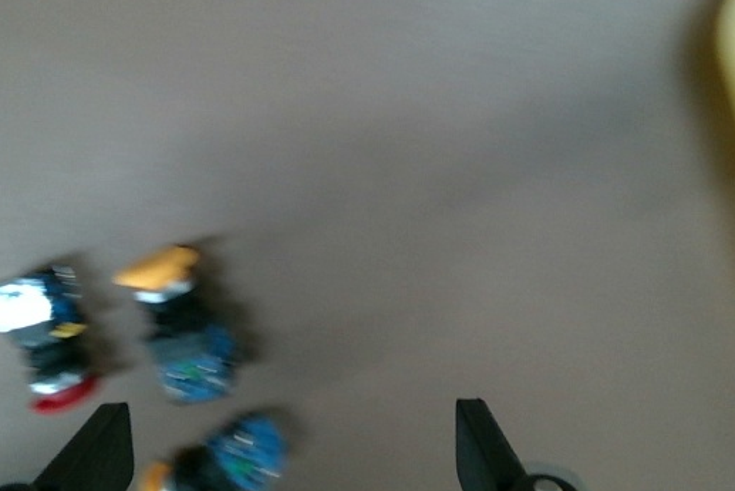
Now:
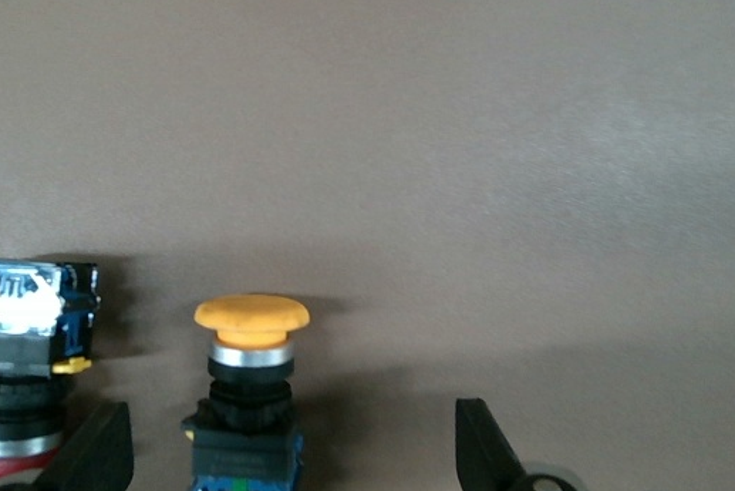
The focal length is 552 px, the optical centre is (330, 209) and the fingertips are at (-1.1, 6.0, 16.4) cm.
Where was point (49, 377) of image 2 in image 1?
[63, 342]
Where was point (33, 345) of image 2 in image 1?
[43, 327]
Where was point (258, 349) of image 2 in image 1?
[171, 287]
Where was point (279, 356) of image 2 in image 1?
[186, 286]
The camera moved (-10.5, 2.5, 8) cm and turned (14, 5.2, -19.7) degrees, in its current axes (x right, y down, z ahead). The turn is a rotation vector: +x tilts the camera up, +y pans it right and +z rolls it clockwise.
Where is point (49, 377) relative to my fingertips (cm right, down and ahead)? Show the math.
Match in image 1: (63, 342)
Lens distortion: small
Corrected for the turn = (63, 342) rotated by (-14, -5.2, 19.7) degrees = (-83, 381)
Disparity in x = -83 - 49 = -132 px
Pixels from centre = -83 - 330 = -413 px
Depth = (focal length * move right - pixels from centre * move ahead) / disparity = (552 * (-10.5) - (-413) * 8) / (-132) = (-5796 - (-3304)) / (-132) = -2492 / (-132) = 18.9 cm
Right of the camera = (x - centre x) * depth / focal length = (49 - 330) * 18.9 / 552 = -9.6 cm
Down from the camera = (y - centre y) * depth / focal length = (377 - 209) * 18.9 / 552 = 5.8 cm
From the fingertips = (right, down, depth) - fingertips = (-9.6, 5.8, 18.9) - (-1.1, 6.0, 16.4) = (-8.5, -0.2, 2.5) cm
Would the fingertips close on that exact spot? no
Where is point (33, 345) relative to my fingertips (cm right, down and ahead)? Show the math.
Match in image 1: (43, 327)
Lens distortion: small
Corrected for the turn = (43, 327) rotated by (-14, -5.2, 19.7) degrees = (-96, 357)
Disparity in x = -96 - 33 = -129 px
Pixels from centre = -96 - 330 = -426 px
Depth = (focal length * move right - pixels from centre * move ahead) / disparity = (552 * (-10.5) - (-426) * 8) / (-129) = (-5796 - (-3408)) / (-129) = -2388 / (-129) = 18.5 cm
Right of the camera ≈ -10.1 cm
Down from the camera ≈ 4.6 cm
From the fingertips = (right, down, depth) - fingertips = (-10.1, 4.6, 18.5) - (-1.1, 6.0, 16.4) = (-9.0, -1.4, 2.1) cm
Would the fingertips close on that exact spot? no
